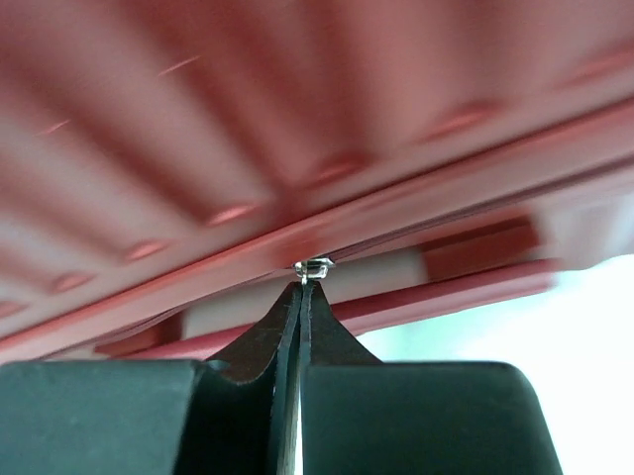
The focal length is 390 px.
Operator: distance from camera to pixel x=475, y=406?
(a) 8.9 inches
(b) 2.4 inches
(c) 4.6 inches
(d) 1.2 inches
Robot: d
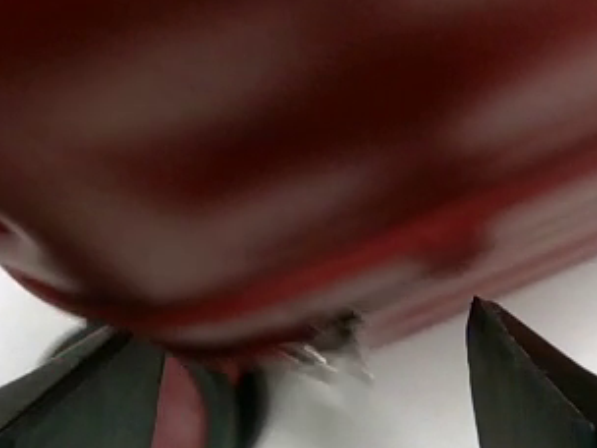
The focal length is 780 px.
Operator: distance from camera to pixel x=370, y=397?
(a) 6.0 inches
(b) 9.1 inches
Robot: b
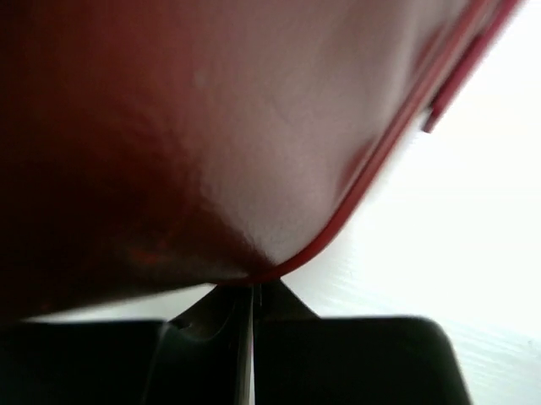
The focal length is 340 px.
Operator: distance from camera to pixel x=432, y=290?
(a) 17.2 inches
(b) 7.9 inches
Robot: b
